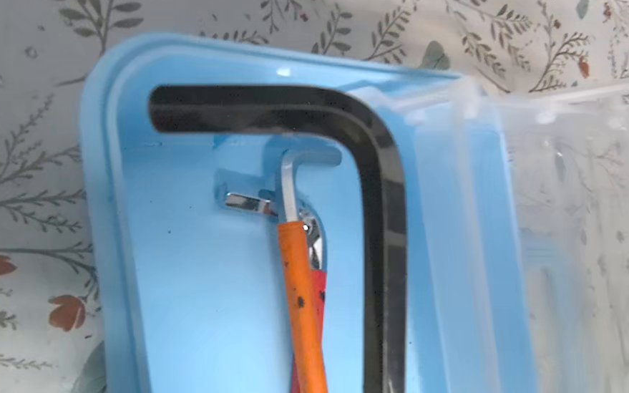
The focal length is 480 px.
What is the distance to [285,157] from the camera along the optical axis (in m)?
0.217

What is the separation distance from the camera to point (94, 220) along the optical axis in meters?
0.122

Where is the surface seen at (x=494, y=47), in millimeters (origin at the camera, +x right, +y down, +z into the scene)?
(123, -93, 318)

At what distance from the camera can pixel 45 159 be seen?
18.3 centimetres

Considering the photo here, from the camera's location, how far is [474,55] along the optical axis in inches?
12.06

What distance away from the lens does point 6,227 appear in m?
0.174

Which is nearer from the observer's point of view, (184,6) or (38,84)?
(38,84)

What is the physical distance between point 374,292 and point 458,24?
0.850 feet

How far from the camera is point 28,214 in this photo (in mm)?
178

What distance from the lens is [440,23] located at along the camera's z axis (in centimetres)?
29.5

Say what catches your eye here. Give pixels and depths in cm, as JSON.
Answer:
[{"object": "open light-blue case", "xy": [199, 361], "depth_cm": 19.2}]

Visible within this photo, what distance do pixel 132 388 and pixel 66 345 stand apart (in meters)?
0.072

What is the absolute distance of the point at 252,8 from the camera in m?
0.232

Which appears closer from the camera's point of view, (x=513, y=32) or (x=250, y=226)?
(x=250, y=226)

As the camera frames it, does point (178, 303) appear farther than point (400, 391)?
Yes

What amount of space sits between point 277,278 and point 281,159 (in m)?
0.049

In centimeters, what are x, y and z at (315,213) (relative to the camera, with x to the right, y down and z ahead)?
(0.2, 0.8, 22.5)

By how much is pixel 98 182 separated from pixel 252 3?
0.137 meters
